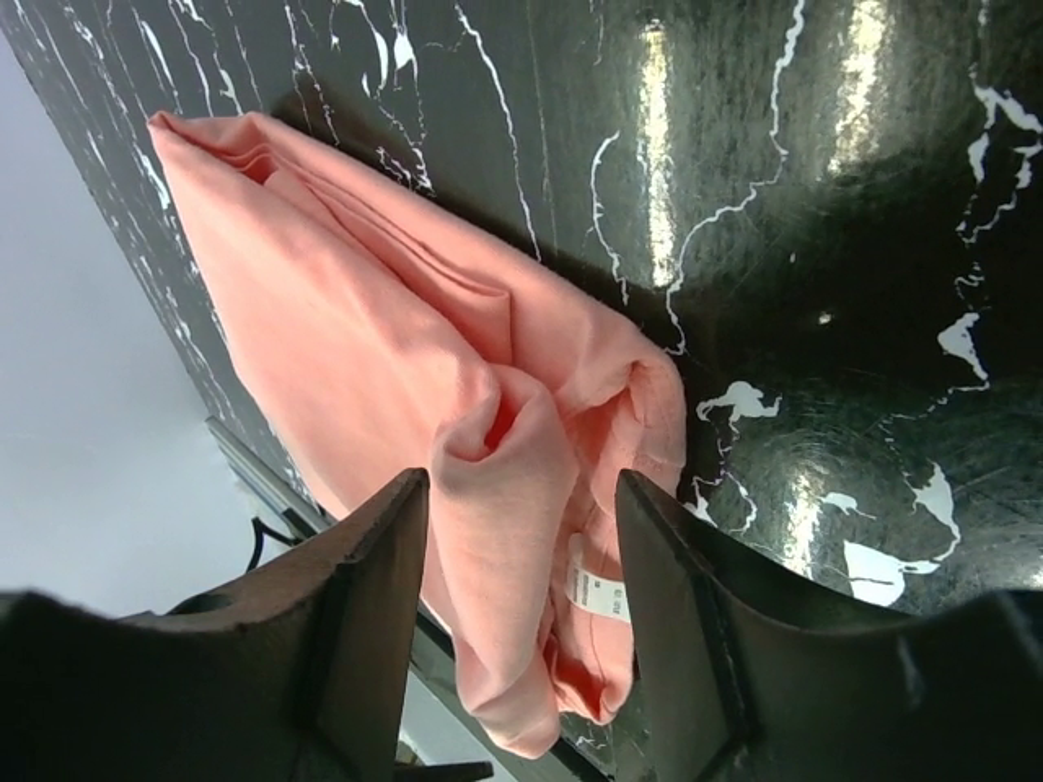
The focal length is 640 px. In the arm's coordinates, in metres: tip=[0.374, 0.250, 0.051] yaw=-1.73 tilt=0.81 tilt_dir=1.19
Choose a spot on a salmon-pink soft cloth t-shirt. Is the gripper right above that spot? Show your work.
Salmon-pink soft cloth t-shirt: at (400, 341)
Where the gripper would land: (527, 476)
Gap right in the image ≈ -0.058 m
Gap up in the image ≈ 0.007 m
Image right, in the arm's axes = (cos(yaw), sin(yaw)) = (cos(-1.73), sin(-1.73)) = (-0.159, -0.987)
Image up, in the arm's axes = (-sin(yaw), cos(yaw)) = (0.987, -0.159)
Move = gap right · image right + gap up · image up = -0.058 · (-0.159, -0.987) + 0.007 · (0.987, -0.159) = (0.016, 0.056) m
Target = tip + move = (0.374, 0.250) + (0.016, 0.056) = (0.390, 0.306) m
Length of the move = √(0.016² + 0.056²) = 0.058 m
Lined up (within 0.02 m)? 0.058 ≥ 0.02, so no
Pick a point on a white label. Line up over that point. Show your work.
White label: at (592, 593)
Where the gripper would land: (527, 476)
Gap right in the image ≈ 0.001 m
Gap up in the image ≈ -0.081 m
Image right, in the arm's axes = (cos(yaw), sin(yaw)) = (cos(-1.73), sin(-1.73)) = (-0.159, -0.987)
Image up, in the arm's axes = (-sin(yaw), cos(yaw)) = (0.987, -0.159)
Move = gap right · image right + gap up · image up = 0.001 · (-0.159, -0.987) + (-0.081) · (0.987, -0.159) = (-0.080, 0.012) m
Target = tip + move = (0.374, 0.250) + (-0.080, 0.012) = (0.294, 0.262) m
Length of the move = √((-0.080)² + 0.012²) = 0.081 m
Already lined up (within 0.02 m)? 0.081 ≥ 0.02, so no
